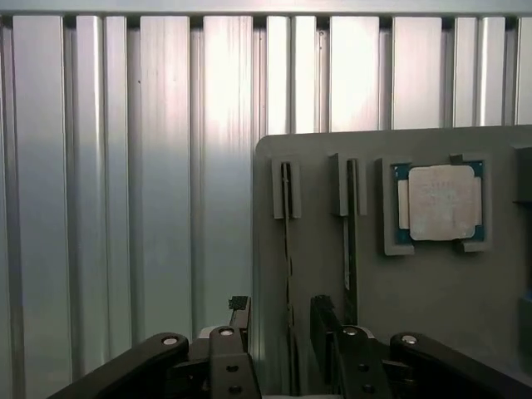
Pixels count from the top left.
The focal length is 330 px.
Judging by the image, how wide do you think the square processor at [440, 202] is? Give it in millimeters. 42 mm
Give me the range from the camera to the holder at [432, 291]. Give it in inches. 8 in
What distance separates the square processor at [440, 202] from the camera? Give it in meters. 0.19 m
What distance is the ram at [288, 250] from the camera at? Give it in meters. 0.19 m
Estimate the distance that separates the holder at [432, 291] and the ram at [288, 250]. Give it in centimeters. 9 cm
